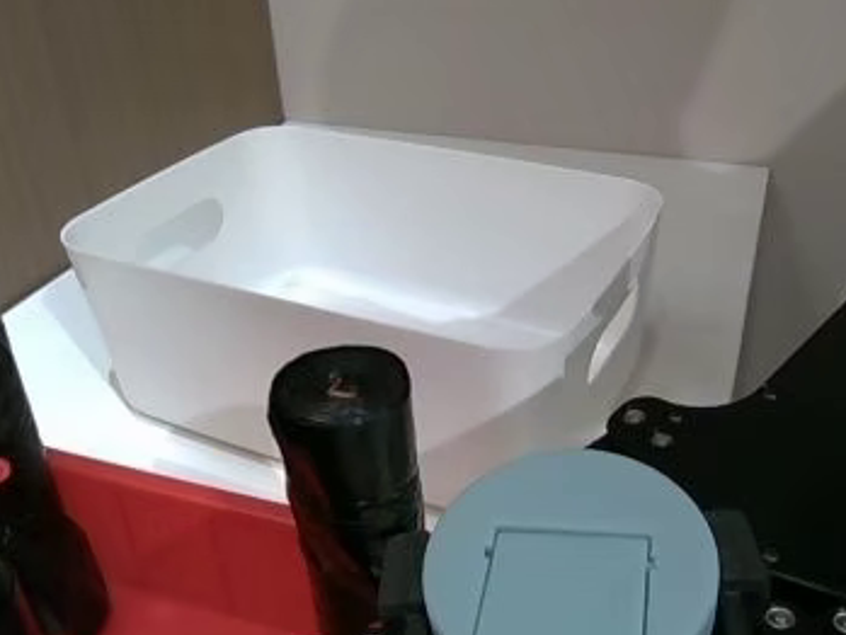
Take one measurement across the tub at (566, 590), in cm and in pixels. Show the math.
Physical size ≈ 4.8 cm
Edges: (427, 605), (716, 605)
Size in pixels = 716 − 427 = 289 px
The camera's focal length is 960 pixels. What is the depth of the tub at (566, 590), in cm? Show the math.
Depth = focal length × physical size / size in pixels = 960 × 4.8 / 289 = 15.9 cm
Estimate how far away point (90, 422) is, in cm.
55.6
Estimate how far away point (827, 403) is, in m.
0.230
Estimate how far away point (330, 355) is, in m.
0.321
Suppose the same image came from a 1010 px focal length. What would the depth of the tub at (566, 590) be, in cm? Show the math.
Depth = focal length × physical size / size in pixels = 1010 × 4.8 / 289 = 16.8 cm
